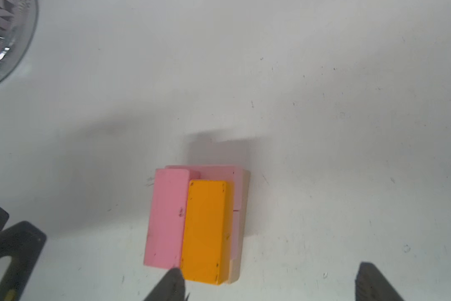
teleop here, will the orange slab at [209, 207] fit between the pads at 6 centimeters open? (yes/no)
yes
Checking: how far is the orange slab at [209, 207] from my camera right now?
Close to 18 centimeters.
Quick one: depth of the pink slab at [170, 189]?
The camera is 19 centimeters from the pink slab at [170, 189].
